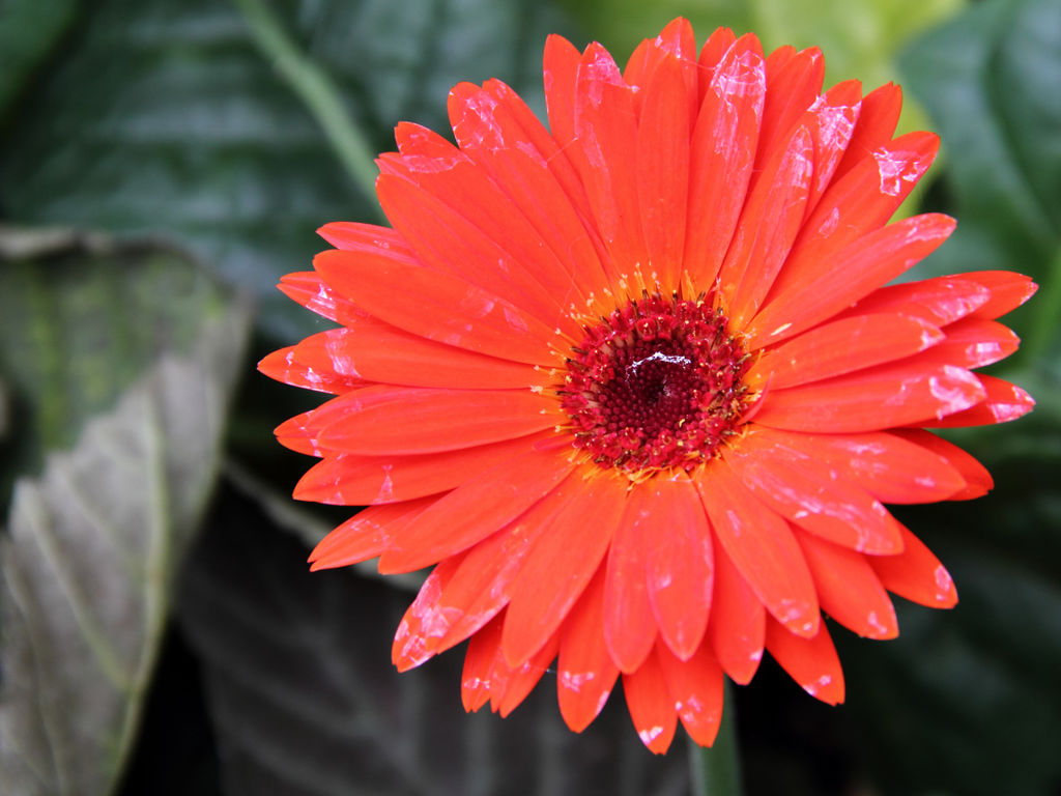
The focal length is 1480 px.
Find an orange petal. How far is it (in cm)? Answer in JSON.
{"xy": [722, 155], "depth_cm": 17.6}
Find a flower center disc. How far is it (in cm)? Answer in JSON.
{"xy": [656, 386], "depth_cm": 21.7}
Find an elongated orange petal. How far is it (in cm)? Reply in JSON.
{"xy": [395, 360], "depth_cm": 17.4}
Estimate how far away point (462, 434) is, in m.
0.178
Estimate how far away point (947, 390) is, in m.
0.152
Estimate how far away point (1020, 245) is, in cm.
26.1
